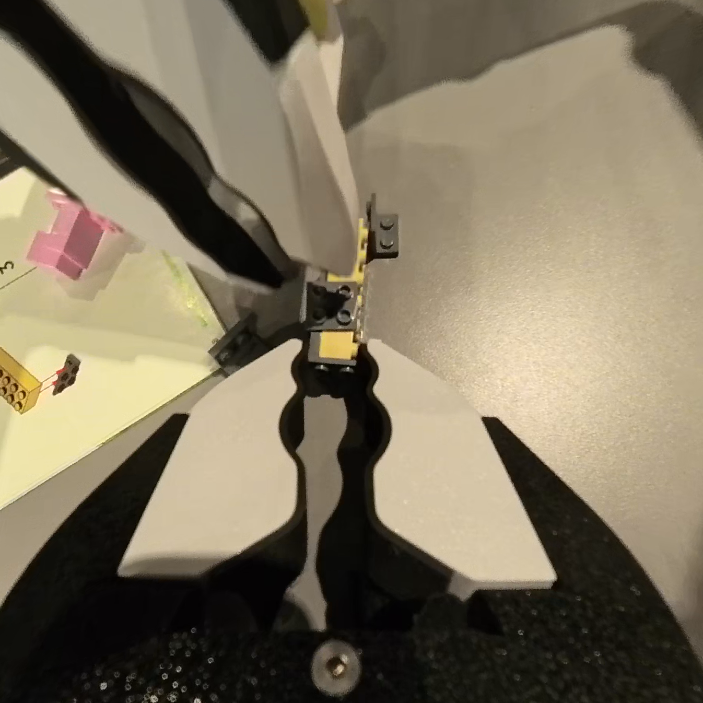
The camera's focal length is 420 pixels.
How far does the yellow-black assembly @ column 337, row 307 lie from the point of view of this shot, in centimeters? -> 13.1 centimeters
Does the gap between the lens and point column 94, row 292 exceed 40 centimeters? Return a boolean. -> false
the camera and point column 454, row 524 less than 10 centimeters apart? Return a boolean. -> true
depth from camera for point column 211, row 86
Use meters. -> 0.076 meters
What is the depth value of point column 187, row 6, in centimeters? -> 6.6 centimeters
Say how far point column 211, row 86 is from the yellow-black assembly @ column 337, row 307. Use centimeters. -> 6.8 centimeters
